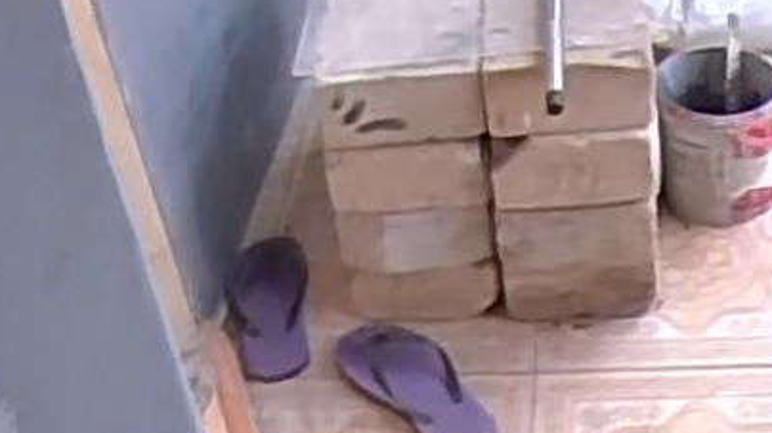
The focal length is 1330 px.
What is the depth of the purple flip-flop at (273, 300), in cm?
180.6
